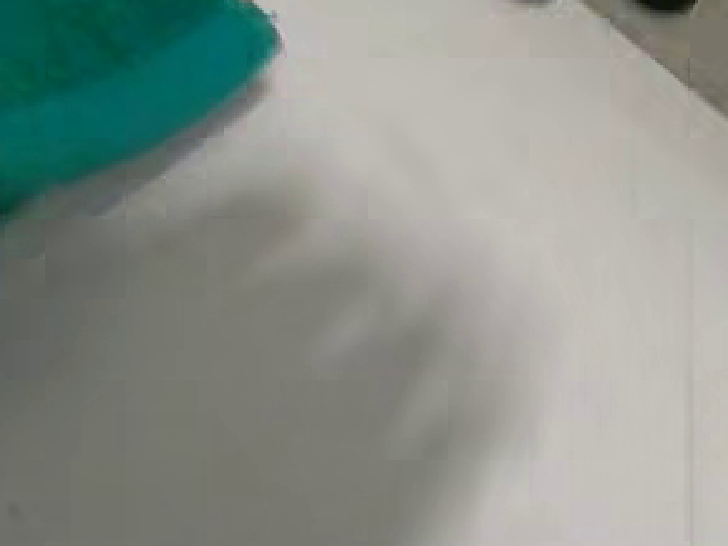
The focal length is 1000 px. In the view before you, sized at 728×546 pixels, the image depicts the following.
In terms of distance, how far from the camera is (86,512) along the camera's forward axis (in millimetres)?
185

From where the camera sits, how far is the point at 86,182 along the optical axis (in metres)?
0.247

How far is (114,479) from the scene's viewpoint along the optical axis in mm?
193

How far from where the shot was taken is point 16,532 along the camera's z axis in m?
0.174

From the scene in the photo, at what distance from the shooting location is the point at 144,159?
0.883 feet
